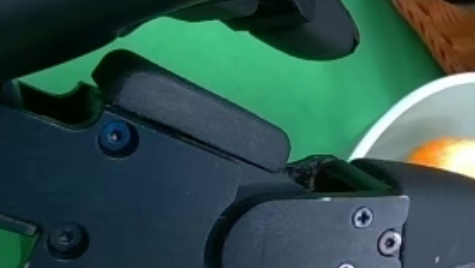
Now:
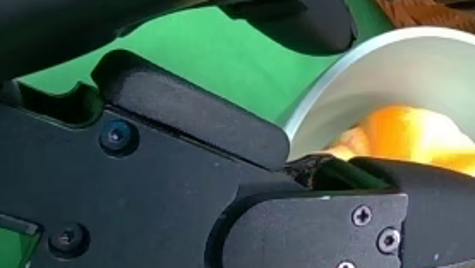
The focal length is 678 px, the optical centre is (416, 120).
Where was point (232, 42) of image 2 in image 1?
[267, 72]
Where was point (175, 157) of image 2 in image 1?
on the gripper
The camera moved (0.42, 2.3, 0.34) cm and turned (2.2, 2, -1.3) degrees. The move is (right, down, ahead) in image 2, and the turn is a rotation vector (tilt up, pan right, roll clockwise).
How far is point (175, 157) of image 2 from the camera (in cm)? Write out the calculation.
Same point in image 1: it moves with the camera, so can't triangulate
Depth ≈ 10.1 cm
